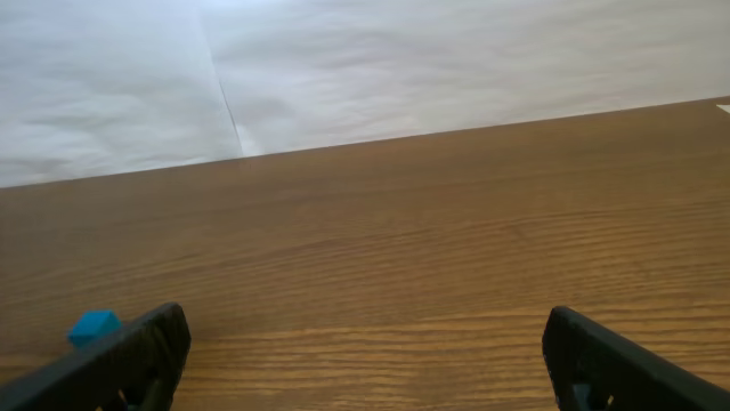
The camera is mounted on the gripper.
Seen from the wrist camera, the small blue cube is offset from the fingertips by 23.4 centimeters left.
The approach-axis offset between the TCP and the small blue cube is 15.4 centimeters.
